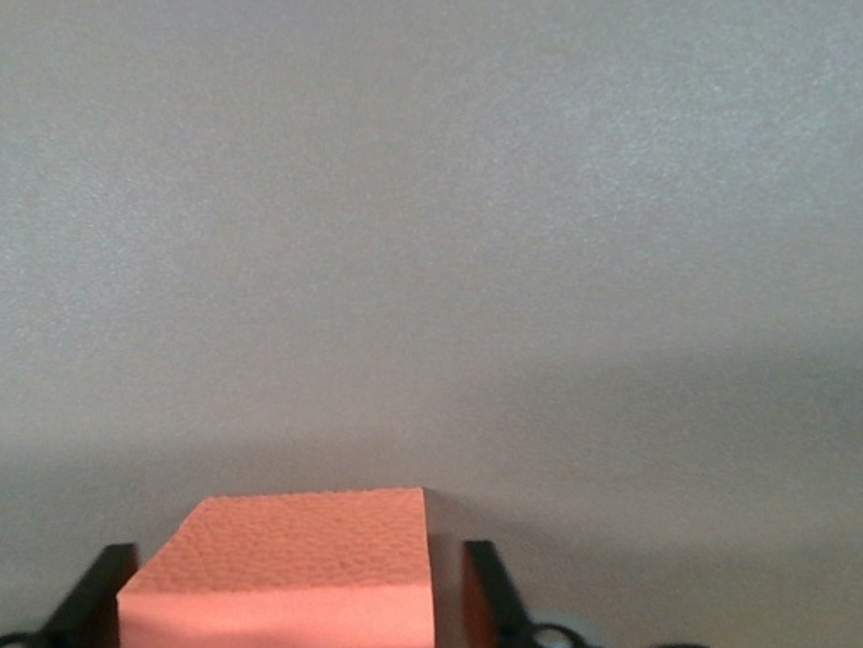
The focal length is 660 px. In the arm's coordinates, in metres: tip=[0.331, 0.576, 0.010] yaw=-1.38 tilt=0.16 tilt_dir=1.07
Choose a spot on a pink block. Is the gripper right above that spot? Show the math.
Pink block: pixel (283, 606)
Spot straight below the gripper: (302, 559)
Gap right in the image ≈ 0.003 m
Gap up in the image ≈ 0.007 m (measured in the arm's xy plane; from this camera angle, the point appears below the landing spot)
Image right, in the arm's axes = (cos(yaw), sin(yaw)) = (cos(-1.38), sin(-1.38)) = (0.190, -0.982)
Image up, in the arm's axes = (-sin(yaw), cos(yaw)) = (0.982, 0.190)
Move = gap right × image right + gap up × image up = 0.003 × (0.190, -0.982) + 0.007 × (0.982, 0.190) = (0.007, -0.002) m
New position = tip + move = (0.331, 0.576) + (0.007, -0.002) = (0.338, 0.574) m
Length of the move = √(0.007² + (-0.002)²) = 0.007 m
Lined up (within 0.02 m)? 0.007 < 0.02, so yes
